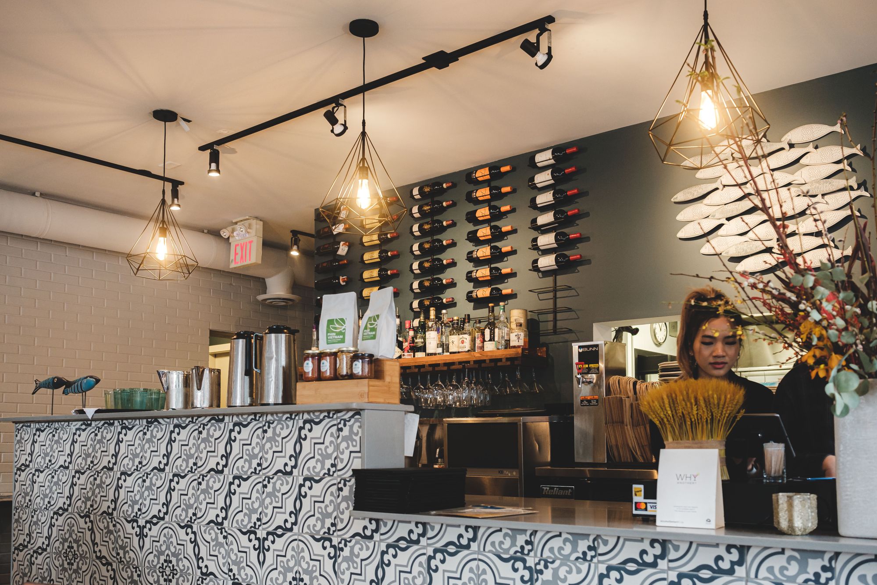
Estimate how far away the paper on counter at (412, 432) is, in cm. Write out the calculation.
Edges: (411, 412), (411, 456)
Physical size ≈ 15.0 cm
Size in the image = 456 − 412 = 44 px
Focal length ≈ 750 px
Depth = focal length × physical size ÷ size in the image = 750 × 15.0 ÷ 44 = 255.7 cm
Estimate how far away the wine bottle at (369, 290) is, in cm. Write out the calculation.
Edges: (360, 294), (398, 289)
Physical size ≈ 31.7 cm
Size in the image = √((398 − 360)² + (294 − 289)²) = 38 px
Depth = focal length × physical size ÷ size in the image = 750 × 31.7 ÷ 38 = 625.7 cm
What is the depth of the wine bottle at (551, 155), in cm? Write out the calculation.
Edges: (528, 163), (579, 147)
Physical size ≈ 35.7 cm
Size in the image = √((579 − 528)² + (163 − 147)²) = 53 px
Depth = focal length × physical size ÷ size in the image = 750 × 35.7 ÷ 53 = 505.2 cm
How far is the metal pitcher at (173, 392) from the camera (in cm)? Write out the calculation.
Edges: (173, 370), (173, 409)
Physical size ≈ 16.8 cm
Size in the image = 409 − 370 = 39 px
Depth = focal length × physical size ÷ size in the image = 750 × 16.8 ÷ 39 = 323.1 cm
